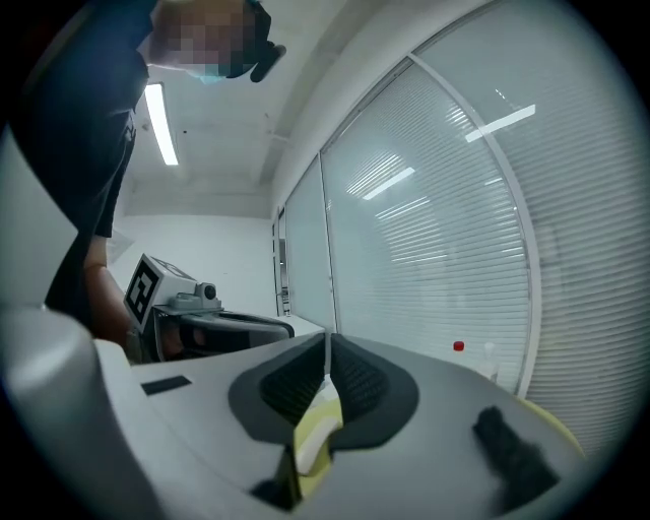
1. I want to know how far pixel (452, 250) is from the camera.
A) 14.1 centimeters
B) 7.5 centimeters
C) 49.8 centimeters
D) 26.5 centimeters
C
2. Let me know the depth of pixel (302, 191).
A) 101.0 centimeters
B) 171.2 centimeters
B
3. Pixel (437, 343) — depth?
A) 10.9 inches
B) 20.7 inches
B
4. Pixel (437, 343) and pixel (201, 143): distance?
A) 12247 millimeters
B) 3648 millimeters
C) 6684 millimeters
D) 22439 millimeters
B
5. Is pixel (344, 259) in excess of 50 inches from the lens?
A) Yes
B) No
B
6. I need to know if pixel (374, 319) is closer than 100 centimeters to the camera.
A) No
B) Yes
B
